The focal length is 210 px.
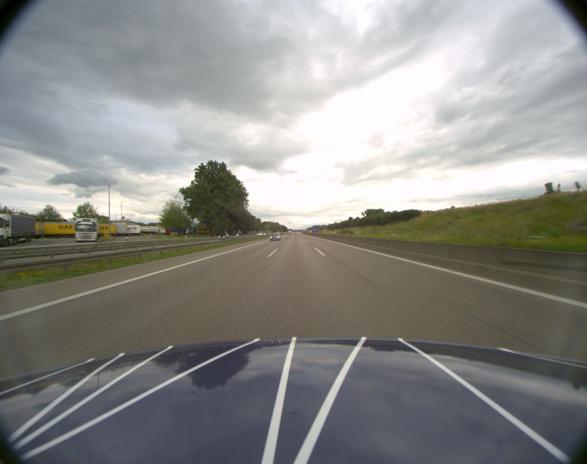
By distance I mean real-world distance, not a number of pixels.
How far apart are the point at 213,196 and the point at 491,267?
2536 inches

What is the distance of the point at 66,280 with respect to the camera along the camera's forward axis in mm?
7813

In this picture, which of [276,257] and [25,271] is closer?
[25,271]

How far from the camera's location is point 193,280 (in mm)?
7489

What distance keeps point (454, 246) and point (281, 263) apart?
782 centimetres

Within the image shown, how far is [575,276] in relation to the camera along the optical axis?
4.49 meters

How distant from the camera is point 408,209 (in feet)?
259

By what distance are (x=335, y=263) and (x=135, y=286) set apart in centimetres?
815

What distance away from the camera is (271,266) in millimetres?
10101

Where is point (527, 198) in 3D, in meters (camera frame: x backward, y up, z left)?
(-41.18, 7.10, -46.46)

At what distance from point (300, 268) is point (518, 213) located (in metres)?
51.3

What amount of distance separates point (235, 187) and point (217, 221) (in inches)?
434

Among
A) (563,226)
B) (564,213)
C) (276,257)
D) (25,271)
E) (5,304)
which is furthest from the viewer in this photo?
(564,213)

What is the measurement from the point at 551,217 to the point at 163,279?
51625 millimetres

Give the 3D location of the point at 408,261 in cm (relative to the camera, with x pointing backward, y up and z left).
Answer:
(-1073, -140, -592)

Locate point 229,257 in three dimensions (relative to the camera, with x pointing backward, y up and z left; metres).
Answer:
(-14.09, -1.59, 4.47)

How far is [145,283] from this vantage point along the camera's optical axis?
7166 millimetres

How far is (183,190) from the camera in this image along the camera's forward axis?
60.2 m

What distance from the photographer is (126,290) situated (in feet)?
21.1

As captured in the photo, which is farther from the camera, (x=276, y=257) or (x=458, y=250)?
(x=276, y=257)

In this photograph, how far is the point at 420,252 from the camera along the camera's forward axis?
33.3 feet

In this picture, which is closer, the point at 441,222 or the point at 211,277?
the point at 211,277

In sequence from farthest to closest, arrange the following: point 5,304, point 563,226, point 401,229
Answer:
point 401,229 → point 563,226 → point 5,304
